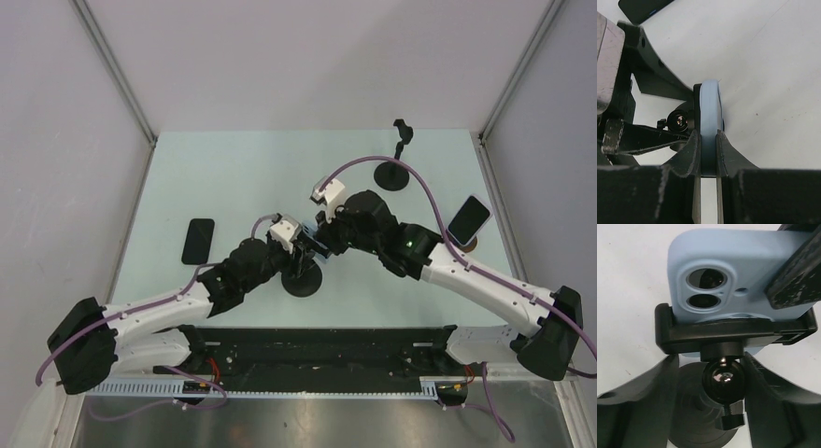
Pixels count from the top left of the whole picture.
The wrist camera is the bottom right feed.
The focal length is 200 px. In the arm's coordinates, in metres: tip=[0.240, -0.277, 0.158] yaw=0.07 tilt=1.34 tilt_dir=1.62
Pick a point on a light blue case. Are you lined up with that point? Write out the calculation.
Light blue case: at (736, 268)
Where the gripper would land if lowered straight down: (709, 350)
Offset right in the image ≈ 0.005 m
Offset up in the image ≈ 0.004 m
Image right, in the arm's axes = (cos(yaw), sin(yaw)) = (cos(0.07), sin(0.07)) = (0.998, 0.070)
Image up, in the arm's axes = (-sin(yaw), cos(yaw)) = (-0.070, 0.998)
Move = offset right · image right + offset up · image up = 0.005 · (0.998, 0.070) + 0.004 · (-0.070, 0.998) = (0.005, 0.004) m
New position = tip + move = (0.240, -0.277) + (0.005, 0.004) = (0.245, -0.273) m
Length of the move = √(0.005² + 0.004²) = 0.006 m
Lined up (within 0.02 m)? 0.006 < 0.02, so yes
